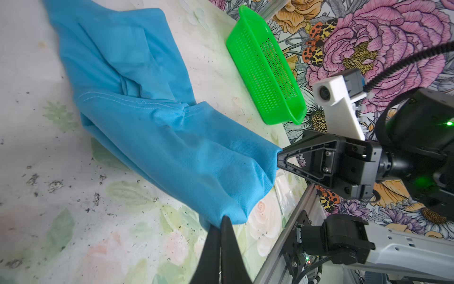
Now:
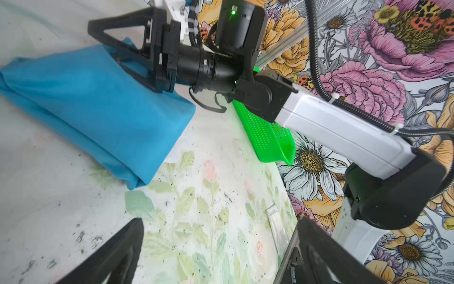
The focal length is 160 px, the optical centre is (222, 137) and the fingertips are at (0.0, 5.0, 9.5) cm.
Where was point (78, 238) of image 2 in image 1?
[30, 180]
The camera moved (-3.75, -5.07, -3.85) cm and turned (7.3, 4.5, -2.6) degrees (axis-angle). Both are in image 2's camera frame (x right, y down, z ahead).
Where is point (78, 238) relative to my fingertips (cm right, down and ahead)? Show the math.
Same point in image 1: (30, 180)
Lens distortion: small
Corrected for the turn = (30, 180) rotated by (-7.3, -4.5, 2.6) degrees = (-16, 198)
Shift in x = -16 − 78 = -94 px
Pixels from centre = -16 − 222 = -238 px
Depth = (focal length × move right − pixels from centre × move ahead) / shift = (160 × (-3.75) − (-238) × (-3.85)) / (-94) = (-600 − 916.3) / (-94) = -1516.3 / (-94) = 16.1 cm
Right of the camera ≈ -14.5 cm
Down from the camera ≈ 9.6 cm
From the fingertips = (right, down, depth) − fingertips = (-14.5, 9.6, 16.1) − (0.0, 5.0, 9.5) = (-14.5, 4.6, 6.6) cm
Between the fingers? no
